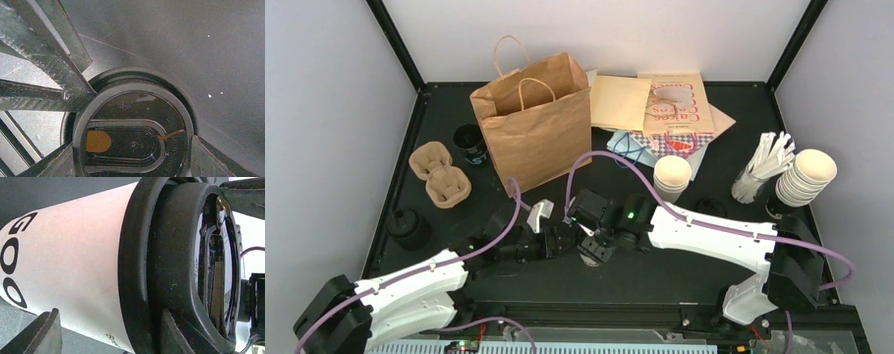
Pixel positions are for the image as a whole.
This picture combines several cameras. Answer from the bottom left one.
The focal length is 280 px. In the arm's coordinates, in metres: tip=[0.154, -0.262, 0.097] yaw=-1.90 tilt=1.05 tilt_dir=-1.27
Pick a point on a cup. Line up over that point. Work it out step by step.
Cup: pixel (73, 265)
Going straight down, the gripper lands at: (111, 327)
Gap right in the image ≈ 0.000 m
Gap up in the image ≈ 0.020 m
Image right, in the arm's axes = (cos(yaw), sin(yaw)) = (cos(-1.90), sin(-1.90)) = (-0.323, -0.946)
Image up, in the arm's axes = (-sin(yaw), cos(yaw)) = (0.946, -0.323)
Move = gap right × image right + gap up × image up = 0.000 × (-0.323, -0.946) + 0.020 × (0.946, -0.323) = (0.019, -0.006) m
Goal = tip + move = (0.154, -0.262) + (0.019, -0.006) = (0.173, -0.268) m
Length of the move = √(0.019² + (-0.006)²) = 0.01992 m
Lined up to begin with (within 0.02 m)? 0.01992 < 0.02, so yes
